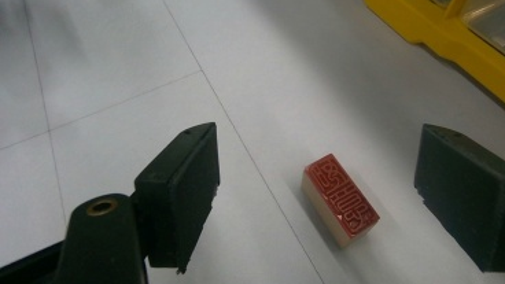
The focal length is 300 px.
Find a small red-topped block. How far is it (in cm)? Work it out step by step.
Position in the image: (347, 214)
Opposite edges: (314, 163), (362, 235)
Span in pixels = √((362 − 314)² + (235 − 163)²) = 87 px
Physical span ≈ 3.5 cm
Distance = focal length × physical span ÷ span in pixels = 300 × 3.5 ÷ 87 = 12.1 cm
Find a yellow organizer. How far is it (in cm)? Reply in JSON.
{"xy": [452, 18], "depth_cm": 17.9}
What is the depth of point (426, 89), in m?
0.184
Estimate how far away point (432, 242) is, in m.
0.136
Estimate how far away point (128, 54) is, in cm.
19.9
